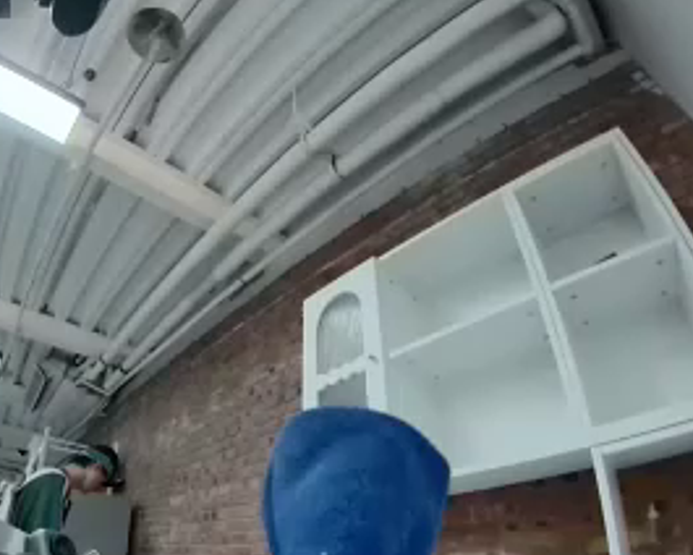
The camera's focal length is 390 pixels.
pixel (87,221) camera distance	7.3 ft.
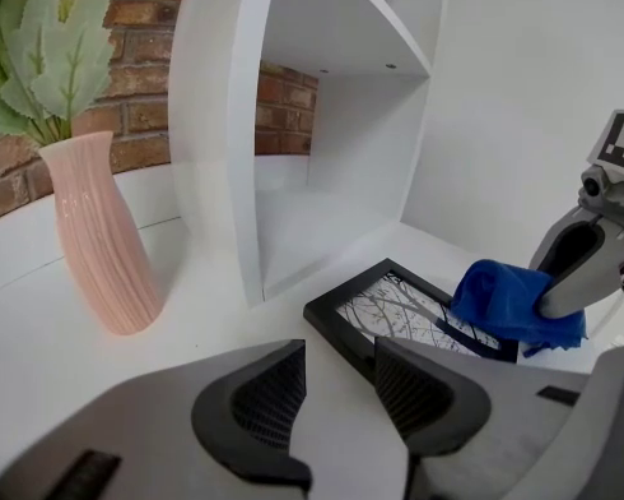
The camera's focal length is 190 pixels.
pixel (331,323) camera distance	0.4 ft.
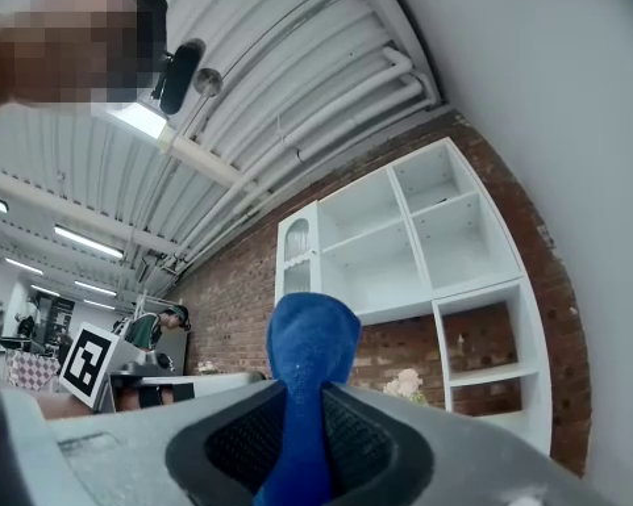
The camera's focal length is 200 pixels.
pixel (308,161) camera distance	5.2 ft.
